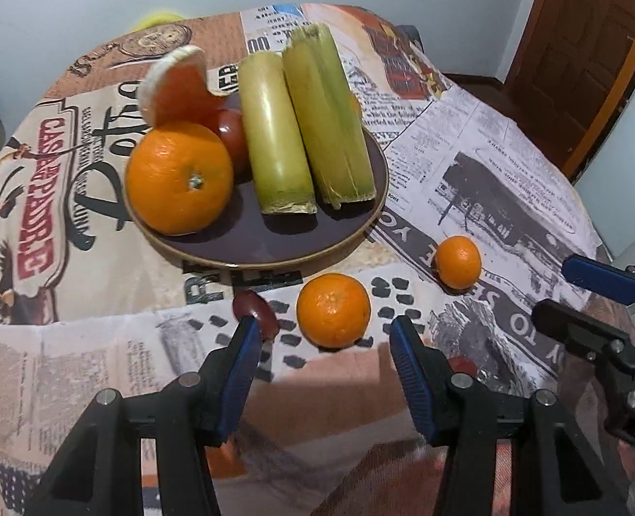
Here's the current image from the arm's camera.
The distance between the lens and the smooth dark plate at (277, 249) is 7 in.
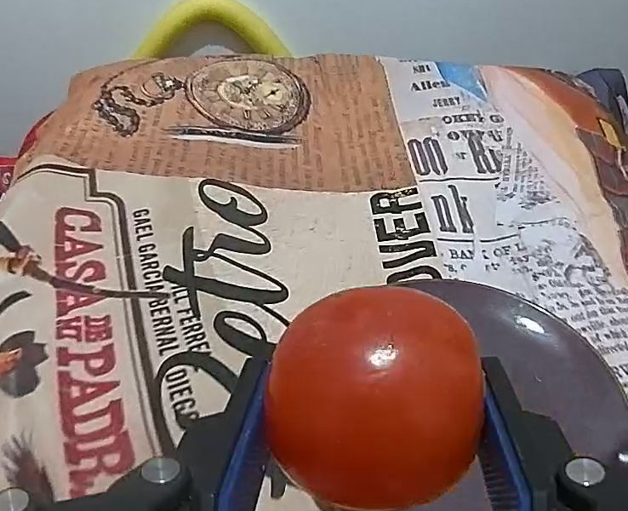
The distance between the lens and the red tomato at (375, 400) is 4 in.
